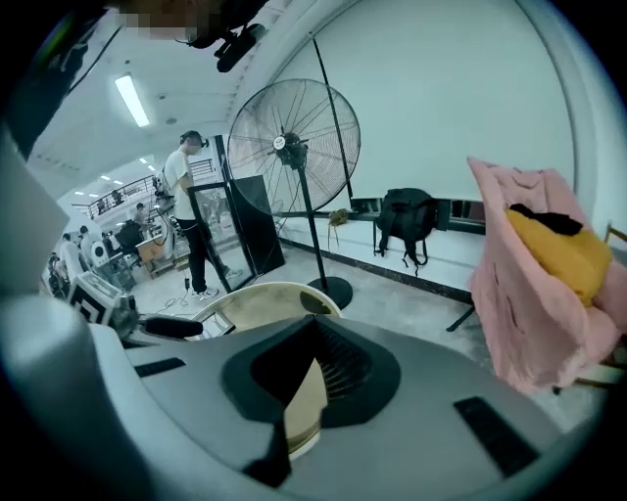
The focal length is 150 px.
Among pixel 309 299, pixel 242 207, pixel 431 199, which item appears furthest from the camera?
pixel 242 207

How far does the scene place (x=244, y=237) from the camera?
145.2cm

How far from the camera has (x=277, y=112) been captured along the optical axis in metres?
0.647

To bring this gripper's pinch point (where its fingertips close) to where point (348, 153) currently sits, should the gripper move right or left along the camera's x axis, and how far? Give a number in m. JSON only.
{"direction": "right", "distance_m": 0.159}

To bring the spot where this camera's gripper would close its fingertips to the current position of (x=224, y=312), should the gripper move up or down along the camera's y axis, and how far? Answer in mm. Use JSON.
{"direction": "down", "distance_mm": 231}

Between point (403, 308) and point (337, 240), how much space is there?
0.867 meters

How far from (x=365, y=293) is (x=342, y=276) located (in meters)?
0.310

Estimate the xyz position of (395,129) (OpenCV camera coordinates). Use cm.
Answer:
(57.3, -85.2, 83.4)

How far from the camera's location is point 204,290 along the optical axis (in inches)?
59.79

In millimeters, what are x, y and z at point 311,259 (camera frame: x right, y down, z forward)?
(-66, 164, 1818)

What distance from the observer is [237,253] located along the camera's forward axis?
1.435m

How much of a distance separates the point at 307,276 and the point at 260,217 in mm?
799

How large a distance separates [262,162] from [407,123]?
1.017 m

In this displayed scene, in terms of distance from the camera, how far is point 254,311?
1.957ft

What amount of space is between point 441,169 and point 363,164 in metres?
0.631

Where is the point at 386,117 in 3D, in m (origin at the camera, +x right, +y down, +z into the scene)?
(0.521, -0.960, 0.832)

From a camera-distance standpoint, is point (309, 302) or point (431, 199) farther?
point (431, 199)

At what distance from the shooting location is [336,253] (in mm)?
1582

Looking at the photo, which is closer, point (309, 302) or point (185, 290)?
point (309, 302)

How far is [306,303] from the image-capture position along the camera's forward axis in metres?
0.544

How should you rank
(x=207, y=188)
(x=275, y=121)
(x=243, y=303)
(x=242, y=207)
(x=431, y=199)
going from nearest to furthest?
1. (x=243, y=303)
2. (x=275, y=121)
3. (x=431, y=199)
4. (x=207, y=188)
5. (x=242, y=207)

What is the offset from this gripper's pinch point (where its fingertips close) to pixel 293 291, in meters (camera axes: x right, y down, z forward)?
(-0.085, 0.126, 0.470)

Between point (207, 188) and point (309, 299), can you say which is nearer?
point (309, 299)

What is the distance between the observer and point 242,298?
599mm

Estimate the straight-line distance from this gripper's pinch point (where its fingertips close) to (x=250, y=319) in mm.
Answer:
612

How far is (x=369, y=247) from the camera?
120.8 centimetres

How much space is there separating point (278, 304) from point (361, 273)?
93.6 cm
